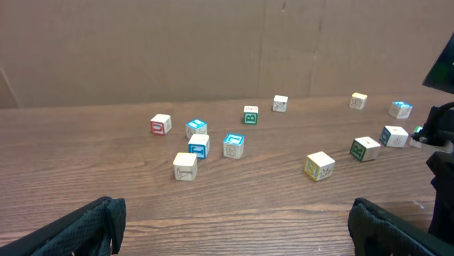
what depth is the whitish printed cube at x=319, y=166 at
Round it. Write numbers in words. thirty-four centimetres
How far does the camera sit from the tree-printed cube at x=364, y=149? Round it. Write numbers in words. thirty-eight centimetres
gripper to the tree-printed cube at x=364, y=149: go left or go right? right
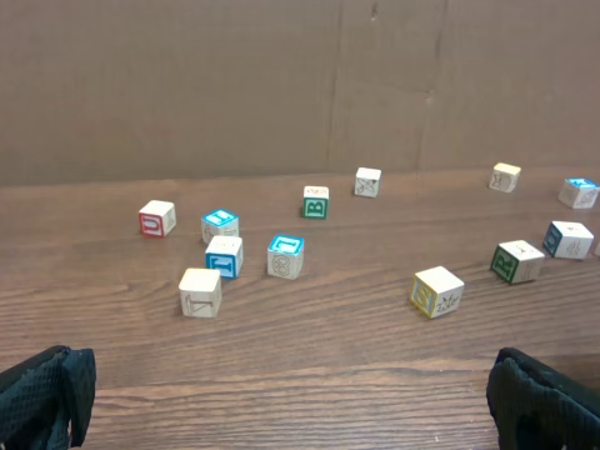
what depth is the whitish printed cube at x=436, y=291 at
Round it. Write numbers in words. thirty-four centimetres
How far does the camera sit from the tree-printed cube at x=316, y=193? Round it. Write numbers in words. fifty centimetres
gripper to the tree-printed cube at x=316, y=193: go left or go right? right
